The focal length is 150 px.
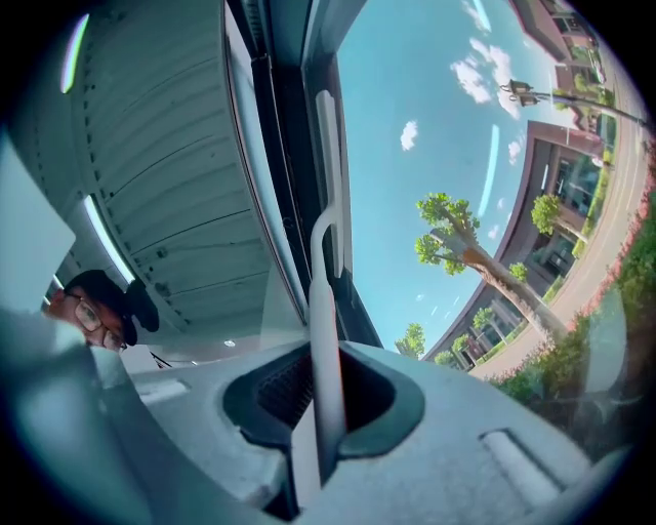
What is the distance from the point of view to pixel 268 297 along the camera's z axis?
2.536 feet

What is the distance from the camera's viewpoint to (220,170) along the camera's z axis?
972 millimetres

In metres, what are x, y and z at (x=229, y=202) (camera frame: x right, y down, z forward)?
(-0.861, -0.531, 1.131)

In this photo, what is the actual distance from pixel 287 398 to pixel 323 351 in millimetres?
34

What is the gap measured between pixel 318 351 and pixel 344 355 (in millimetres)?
17

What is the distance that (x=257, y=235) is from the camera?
136.2 cm

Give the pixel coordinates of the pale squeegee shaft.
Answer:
(326,308)

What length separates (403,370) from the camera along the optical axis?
64 mm

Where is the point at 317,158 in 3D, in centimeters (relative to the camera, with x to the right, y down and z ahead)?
(-2.9, -23.8, 30.7)

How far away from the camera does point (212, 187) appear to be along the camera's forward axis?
1024 millimetres

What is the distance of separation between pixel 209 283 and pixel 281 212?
5.867 ft

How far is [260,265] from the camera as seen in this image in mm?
1556

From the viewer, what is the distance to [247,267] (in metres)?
1.53

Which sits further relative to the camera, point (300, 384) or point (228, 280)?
point (228, 280)

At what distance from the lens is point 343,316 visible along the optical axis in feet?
1.86

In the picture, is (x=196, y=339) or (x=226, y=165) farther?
(x=196, y=339)

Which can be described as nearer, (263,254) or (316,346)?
(316,346)

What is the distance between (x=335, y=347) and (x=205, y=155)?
1.55 metres

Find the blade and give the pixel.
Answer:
(329, 154)
